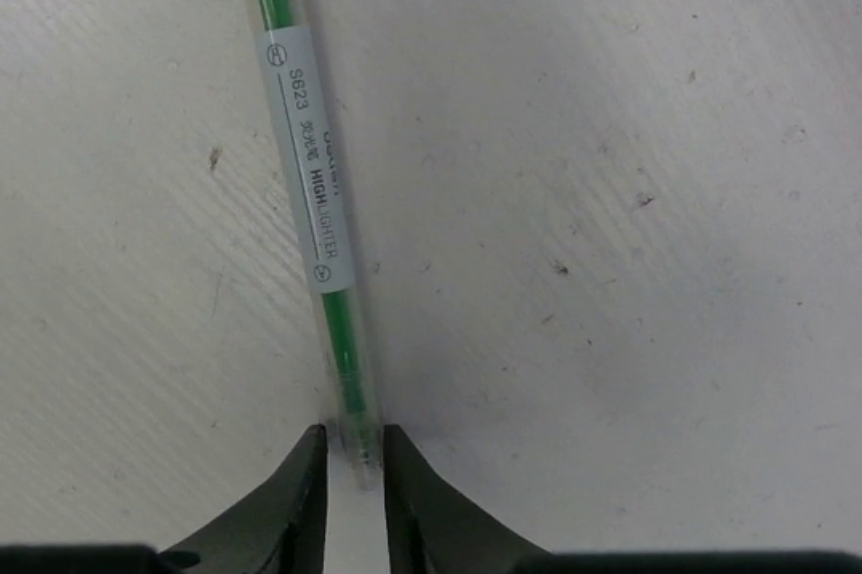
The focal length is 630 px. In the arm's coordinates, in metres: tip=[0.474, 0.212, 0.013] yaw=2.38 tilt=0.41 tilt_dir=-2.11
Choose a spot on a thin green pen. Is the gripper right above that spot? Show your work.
Thin green pen: at (287, 48)
Going straight down, the gripper lands at: (355, 419)
Gap right in the image ≈ -0.012 m
Gap up in the image ≈ 0.080 m
Image right, in the arm's axes = (cos(yaw), sin(yaw)) = (cos(2.38), sin(2.38)) = (-0.724, 0.690)
Image up, in the arm's axes = (-sin(yaw), cos(yaw)) = (-0.690, -0.724)
Move = gap right × image right + gap up × image up = -0.012 × (-0.724, 0.690) + 0.080 × (-0.690, -0.724) = (-0.047, -0.066) m
New position = tip + move = (0.474, 0.212) + (-0.047, -0.066) = (0.427, 0.146) m
Length of the move = √((-0.047)² + (-0.066)²) = 0.081 m
Lined up (within 0.02 m)? 0.081 ≥ 0.02, so no
